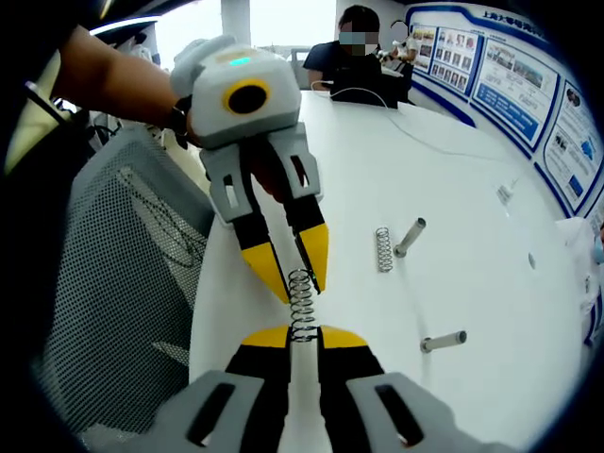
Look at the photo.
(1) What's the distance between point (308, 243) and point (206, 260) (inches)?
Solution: 5.4 in.
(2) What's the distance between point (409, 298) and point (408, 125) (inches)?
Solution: 19.4 in.
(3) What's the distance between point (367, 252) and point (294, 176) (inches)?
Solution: 5.0 in.
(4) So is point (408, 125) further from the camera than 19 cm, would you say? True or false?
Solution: True.
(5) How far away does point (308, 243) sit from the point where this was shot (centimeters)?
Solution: 13.6 cm.
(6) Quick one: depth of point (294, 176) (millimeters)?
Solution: 137 mm.
